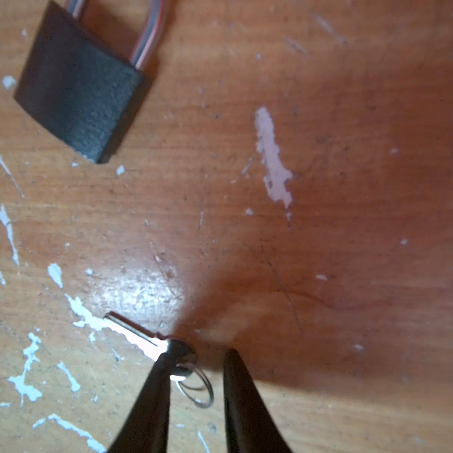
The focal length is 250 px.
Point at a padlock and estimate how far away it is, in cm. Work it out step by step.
Position in the image: (82, 90)
Edges: (32, 45), (147, 87)
Apparent size = √((147 − 32)² + (87 − 45)²) = 122 px
Real size ≈ 3.4 cm
Depth = focal length × real size / apparent size = 250 × 3.4 / 122 = 7.0 cm
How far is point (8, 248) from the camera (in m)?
0.103
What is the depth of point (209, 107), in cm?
7.7
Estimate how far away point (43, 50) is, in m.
0.071
